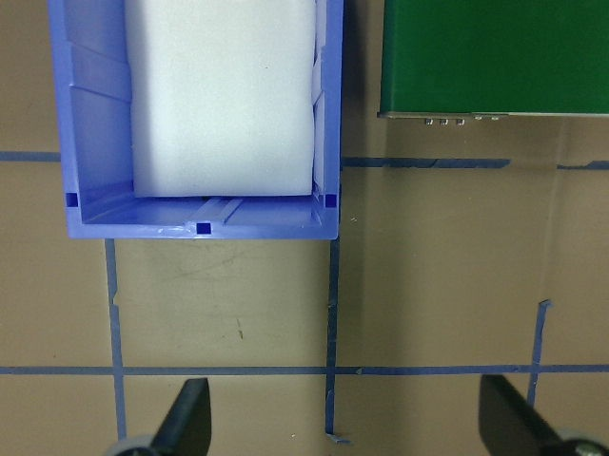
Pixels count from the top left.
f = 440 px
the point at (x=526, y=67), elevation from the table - 7.3cm
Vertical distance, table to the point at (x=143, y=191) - 3.9cm
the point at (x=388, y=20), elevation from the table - 6.5cm
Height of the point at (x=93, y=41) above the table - 9.6cm
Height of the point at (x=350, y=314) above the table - 0.0cm
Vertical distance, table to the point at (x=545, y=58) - 7.3cm
